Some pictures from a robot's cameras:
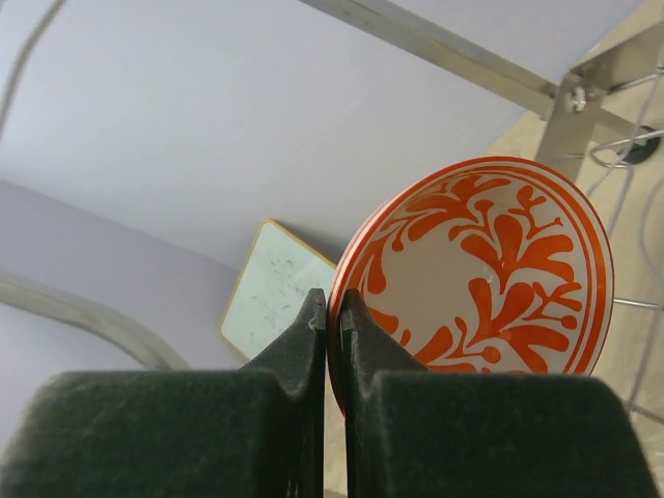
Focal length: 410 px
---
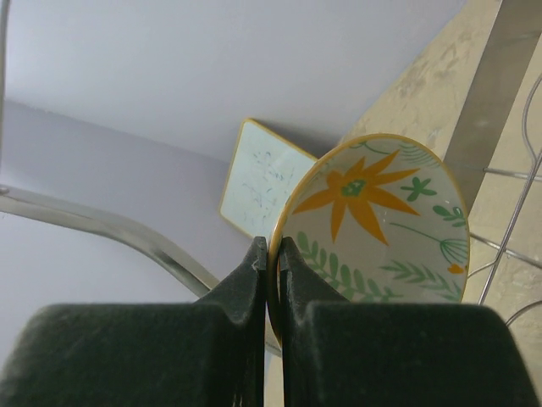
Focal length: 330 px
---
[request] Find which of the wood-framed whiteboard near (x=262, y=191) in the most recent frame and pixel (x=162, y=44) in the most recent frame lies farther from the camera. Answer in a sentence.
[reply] It would be the wood-framed whiteboard near (x=262, y=191) in the most recent frame.
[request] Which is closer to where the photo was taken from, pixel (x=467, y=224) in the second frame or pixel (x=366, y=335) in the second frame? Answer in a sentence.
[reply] It looks like pixel (x=366, y=335) in the second frame is nearer.
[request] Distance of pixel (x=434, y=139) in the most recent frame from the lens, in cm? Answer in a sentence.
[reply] I'd estimate 34.8 cm.
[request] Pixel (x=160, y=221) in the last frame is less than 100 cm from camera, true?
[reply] Yes.
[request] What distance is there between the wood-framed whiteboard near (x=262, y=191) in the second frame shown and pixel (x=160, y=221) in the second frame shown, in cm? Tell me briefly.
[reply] Just about 28.9 cm.
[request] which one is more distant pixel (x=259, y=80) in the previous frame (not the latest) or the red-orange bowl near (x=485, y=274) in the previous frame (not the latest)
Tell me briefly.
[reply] pixel (x=259, y=80) in the previous frame (not the latest)
